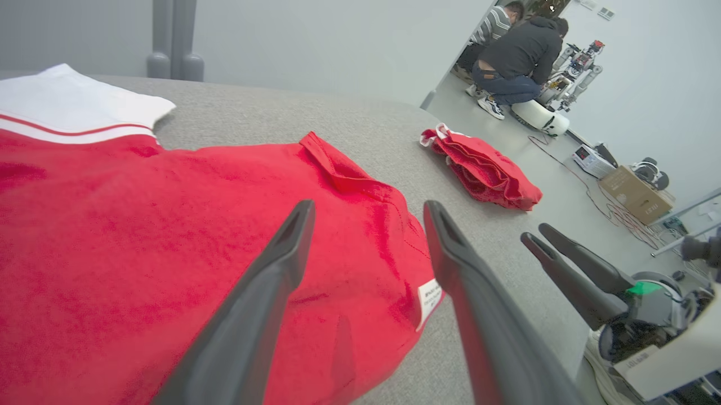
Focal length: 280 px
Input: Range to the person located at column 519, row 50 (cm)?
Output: roughly 206.5 centimeters
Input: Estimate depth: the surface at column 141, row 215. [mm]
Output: roughly 131 millimeters
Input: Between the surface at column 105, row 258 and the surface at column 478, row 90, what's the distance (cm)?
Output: roughly 273.2 centimeters
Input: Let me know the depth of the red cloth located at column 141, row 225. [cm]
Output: roughly 12.9 centimeters
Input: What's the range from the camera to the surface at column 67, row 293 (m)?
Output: roughly 0.106 meters
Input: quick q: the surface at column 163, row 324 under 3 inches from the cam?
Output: no
